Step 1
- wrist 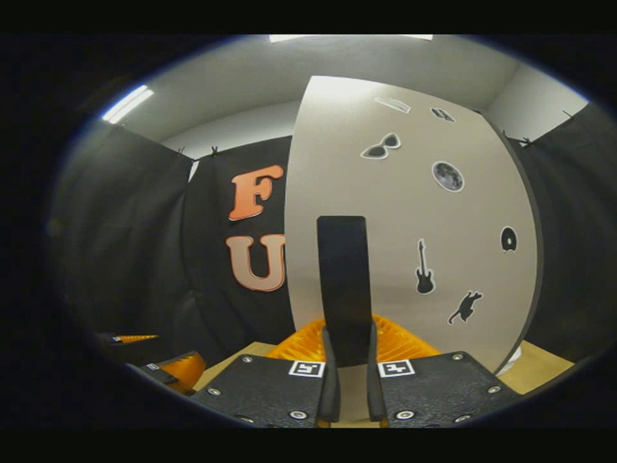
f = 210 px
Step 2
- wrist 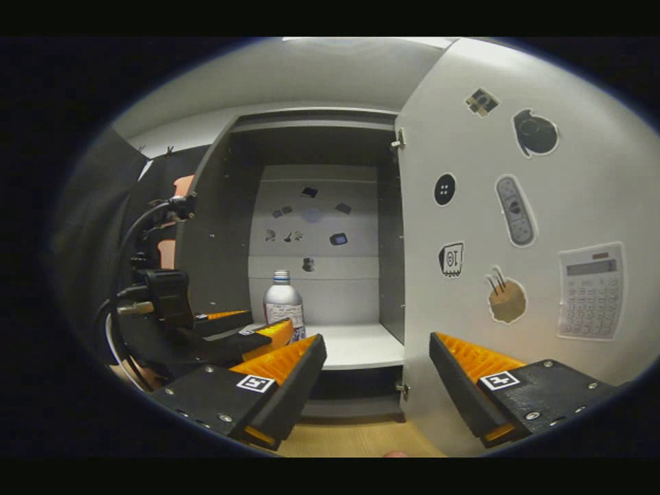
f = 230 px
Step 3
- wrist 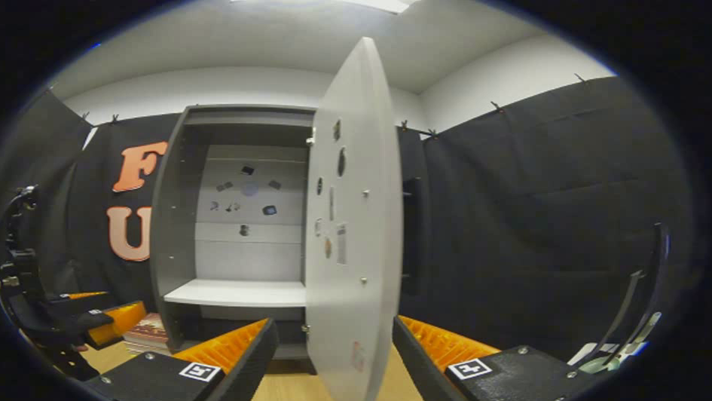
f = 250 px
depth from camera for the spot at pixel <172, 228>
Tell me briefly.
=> Approximately 22.7 centimetres.
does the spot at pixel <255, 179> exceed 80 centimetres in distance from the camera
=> No.
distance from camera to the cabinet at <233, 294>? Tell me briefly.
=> 24.8 centimetres from the camera.
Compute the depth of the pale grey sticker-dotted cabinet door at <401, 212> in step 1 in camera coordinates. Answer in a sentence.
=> The camera is 16.6 centimetres from the pale grey sticker-dotted cabinet door at <401, 212> in step 1.
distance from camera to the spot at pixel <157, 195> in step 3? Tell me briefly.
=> About 18.9 centimetres from the camera.
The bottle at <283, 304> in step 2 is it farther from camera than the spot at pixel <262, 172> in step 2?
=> No.
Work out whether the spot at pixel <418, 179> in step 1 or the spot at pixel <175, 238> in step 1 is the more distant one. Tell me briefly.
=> The spot at pixel <175, 238> in step 1, I'd say.
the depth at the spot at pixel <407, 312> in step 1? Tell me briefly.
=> Somewhere near 14.9 centimetres.
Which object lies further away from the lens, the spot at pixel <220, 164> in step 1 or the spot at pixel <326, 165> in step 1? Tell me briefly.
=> The spot at pixel <220, 164> in step 1, by depth.
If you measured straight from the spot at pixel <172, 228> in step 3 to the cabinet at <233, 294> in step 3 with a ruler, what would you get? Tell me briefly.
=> Somewhere around 12.2 centimetres.
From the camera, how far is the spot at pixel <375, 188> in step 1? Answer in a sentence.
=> The camera is 17.1 centimetres from the spot at pixel <375, 188> in step 1.
